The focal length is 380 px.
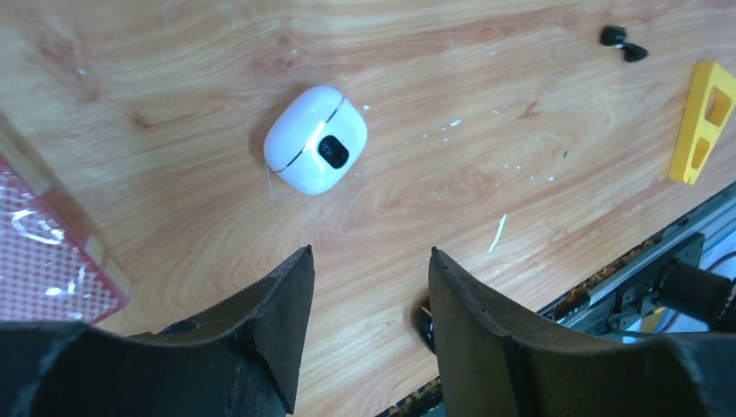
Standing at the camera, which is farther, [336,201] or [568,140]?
[568,140]

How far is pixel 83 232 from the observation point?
0.164 meters

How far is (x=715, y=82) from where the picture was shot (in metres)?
0.399

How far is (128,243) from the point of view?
0.180 m

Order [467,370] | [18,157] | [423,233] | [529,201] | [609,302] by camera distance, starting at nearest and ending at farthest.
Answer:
1. [467,370]
2. [18,157]
3. [423,233]
4. [529,201]
5. [609,302]

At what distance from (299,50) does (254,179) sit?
71 mm

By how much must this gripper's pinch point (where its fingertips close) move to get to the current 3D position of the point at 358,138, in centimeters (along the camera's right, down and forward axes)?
(-0.8, -5.6, 5.1)

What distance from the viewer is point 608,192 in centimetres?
38.2

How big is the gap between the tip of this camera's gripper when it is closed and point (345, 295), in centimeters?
11.2

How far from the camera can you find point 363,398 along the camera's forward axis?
289mm

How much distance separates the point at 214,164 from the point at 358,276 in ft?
0.384

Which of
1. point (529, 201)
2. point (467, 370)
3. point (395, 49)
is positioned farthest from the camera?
point (529, 201)

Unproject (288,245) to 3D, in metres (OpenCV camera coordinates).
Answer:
(-0.051, 0.020, 0.222)

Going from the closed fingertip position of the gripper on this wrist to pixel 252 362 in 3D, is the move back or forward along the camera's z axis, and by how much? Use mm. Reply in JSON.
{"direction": "back", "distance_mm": 79}

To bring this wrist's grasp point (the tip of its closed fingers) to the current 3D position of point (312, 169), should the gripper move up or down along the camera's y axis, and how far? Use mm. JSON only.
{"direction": "up", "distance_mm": 39}

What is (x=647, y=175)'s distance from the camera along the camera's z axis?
1.357 feet

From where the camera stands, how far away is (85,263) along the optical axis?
6.11 inches

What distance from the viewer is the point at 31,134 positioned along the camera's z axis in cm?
15.1

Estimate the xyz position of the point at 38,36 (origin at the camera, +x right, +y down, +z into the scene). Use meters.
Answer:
(-0.131, -0.068, 0.144)

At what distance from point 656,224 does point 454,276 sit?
1.557ft

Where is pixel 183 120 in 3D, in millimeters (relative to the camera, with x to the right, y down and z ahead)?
(-91, -43, 177)

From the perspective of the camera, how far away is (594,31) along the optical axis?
303mm

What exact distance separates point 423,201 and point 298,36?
0.435 feet

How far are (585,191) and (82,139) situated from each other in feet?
1.265

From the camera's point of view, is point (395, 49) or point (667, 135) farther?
point (667, 135)

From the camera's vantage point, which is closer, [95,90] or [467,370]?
[467,370]

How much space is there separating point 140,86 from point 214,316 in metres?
0.133
